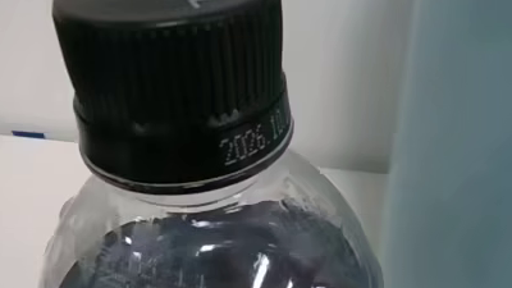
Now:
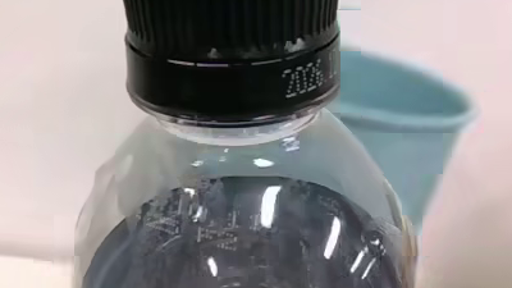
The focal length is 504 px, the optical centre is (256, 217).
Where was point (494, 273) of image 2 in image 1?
out of view
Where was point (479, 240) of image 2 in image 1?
out of view
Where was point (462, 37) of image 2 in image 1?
out of view
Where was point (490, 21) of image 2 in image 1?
out of view
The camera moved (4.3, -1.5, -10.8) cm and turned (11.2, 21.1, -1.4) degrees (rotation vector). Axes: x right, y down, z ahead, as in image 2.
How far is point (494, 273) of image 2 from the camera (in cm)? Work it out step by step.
Match in image 1: out of view, so can't triangulate
Depth ≈ 47.2 cm
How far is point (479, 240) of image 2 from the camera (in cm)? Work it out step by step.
Match in image 1: out of view, so can't triangulate
Depth ≈ 45.2 cm
